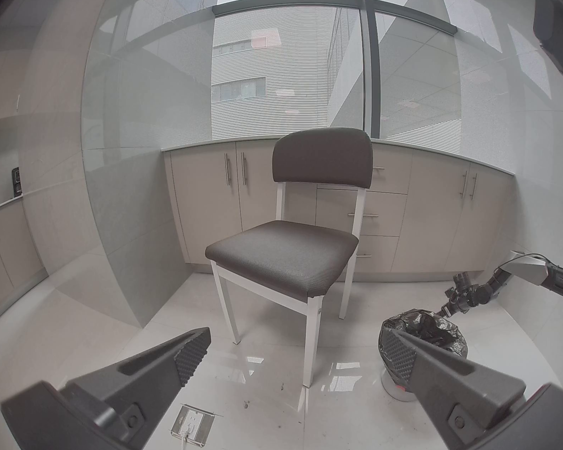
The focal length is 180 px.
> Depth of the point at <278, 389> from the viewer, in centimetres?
The camera is 47.8 centimetres from the point at <278, 389>.
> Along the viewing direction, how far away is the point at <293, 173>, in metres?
0.702 metres or so.
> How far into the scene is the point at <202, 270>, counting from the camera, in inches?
45.5 inches from the camera.
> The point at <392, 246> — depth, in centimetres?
I'd estimate 87.6 centimetres.
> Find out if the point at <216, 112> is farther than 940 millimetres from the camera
Yes
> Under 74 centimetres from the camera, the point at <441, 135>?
No
